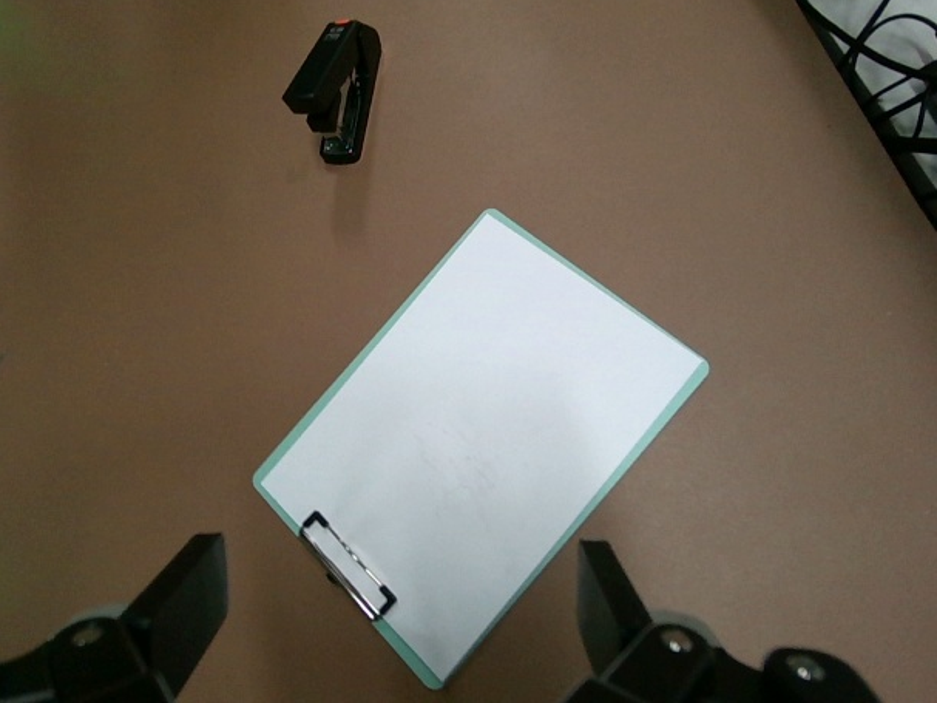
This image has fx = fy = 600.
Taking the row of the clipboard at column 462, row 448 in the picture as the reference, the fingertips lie below it.
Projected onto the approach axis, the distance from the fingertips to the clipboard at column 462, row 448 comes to 293 millimeters.
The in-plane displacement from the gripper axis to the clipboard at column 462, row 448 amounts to 25 millimeters to the right and 62 millimeters down.
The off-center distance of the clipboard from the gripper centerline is 25 millimeters to the right.
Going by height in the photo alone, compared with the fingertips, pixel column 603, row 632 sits lower.
